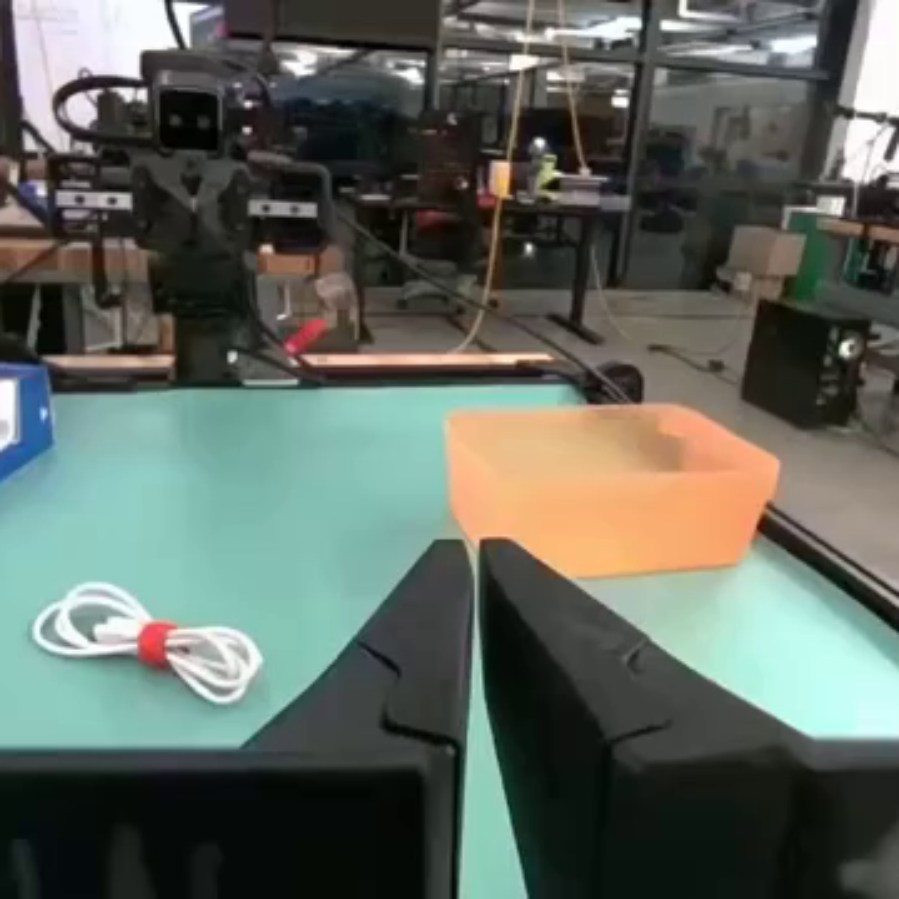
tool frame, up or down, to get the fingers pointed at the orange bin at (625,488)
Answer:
Down.
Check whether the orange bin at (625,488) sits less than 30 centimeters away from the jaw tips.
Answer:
No.
